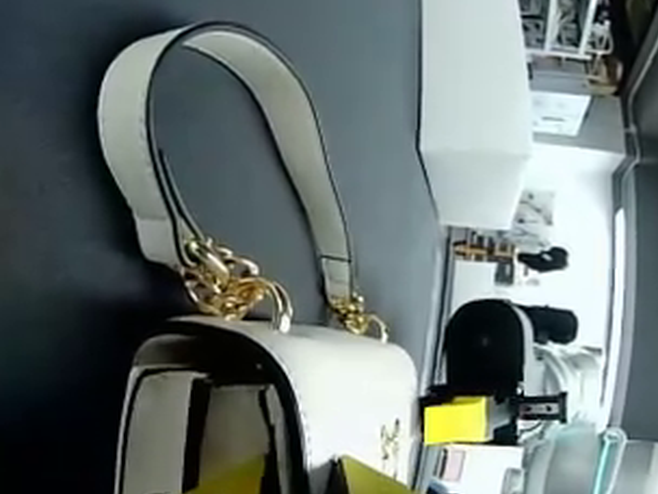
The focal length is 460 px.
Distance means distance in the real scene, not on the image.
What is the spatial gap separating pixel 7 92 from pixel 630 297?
5599 mm

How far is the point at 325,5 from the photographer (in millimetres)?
251

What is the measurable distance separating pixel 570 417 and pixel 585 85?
16.994 ft

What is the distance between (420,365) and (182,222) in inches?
29.16

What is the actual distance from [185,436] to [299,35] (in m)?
0.19

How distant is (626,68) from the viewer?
407.7cm

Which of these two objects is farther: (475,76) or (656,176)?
(656,176)

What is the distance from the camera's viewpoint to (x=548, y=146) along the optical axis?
5.00 meters

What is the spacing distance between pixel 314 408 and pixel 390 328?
1.223ft

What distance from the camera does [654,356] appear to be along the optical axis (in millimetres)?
4009

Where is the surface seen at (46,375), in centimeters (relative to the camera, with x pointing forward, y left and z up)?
(8.8, 6.5, -2.8)

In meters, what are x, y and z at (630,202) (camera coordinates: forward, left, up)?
(4.569, -3.570, 0.624)

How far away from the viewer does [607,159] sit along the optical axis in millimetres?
4844

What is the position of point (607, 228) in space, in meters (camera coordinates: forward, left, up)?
(4.913, -3.426, 0.316)

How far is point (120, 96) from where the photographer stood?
96mm

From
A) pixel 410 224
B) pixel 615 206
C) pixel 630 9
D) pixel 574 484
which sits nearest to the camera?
pixel 574 484

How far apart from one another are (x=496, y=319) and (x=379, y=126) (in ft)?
0.62

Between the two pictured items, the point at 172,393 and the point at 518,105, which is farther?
the point at 518,105

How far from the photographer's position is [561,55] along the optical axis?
3.90 metres

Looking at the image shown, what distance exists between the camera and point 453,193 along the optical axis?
712mm

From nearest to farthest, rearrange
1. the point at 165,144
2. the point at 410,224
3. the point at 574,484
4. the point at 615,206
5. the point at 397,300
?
the point at 165,144 < the point at 574,484 < the point at 397,300 < the point at 410,224 < the point at 615,206

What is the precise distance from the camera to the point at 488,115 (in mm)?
564

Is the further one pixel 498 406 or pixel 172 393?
pixel 498 406
